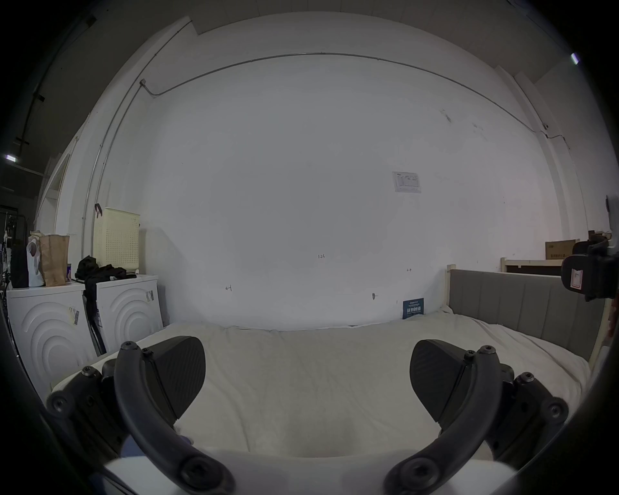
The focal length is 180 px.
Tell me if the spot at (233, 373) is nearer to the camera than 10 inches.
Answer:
no
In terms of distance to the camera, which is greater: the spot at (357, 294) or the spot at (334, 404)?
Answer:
spot at (357, 294)
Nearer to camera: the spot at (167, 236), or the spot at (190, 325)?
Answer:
spot at (190, 325)
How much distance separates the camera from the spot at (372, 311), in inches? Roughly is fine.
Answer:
44
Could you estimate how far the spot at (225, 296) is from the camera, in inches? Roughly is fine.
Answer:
45
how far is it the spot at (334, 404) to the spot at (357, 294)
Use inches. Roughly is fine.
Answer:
31
